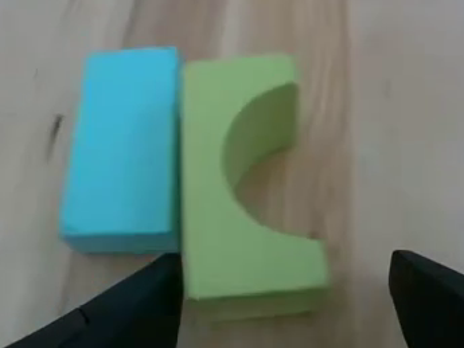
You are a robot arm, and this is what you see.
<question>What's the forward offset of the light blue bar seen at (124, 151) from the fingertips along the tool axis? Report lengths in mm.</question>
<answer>16</answer>
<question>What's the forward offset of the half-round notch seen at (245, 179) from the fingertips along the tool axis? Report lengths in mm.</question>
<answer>26</answer>
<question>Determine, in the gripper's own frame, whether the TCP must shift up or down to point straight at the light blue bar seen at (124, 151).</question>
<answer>up</answer>
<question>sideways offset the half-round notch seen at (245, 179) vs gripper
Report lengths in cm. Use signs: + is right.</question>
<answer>-1.0</answer>
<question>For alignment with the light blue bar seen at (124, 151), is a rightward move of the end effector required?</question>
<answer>no</answer>
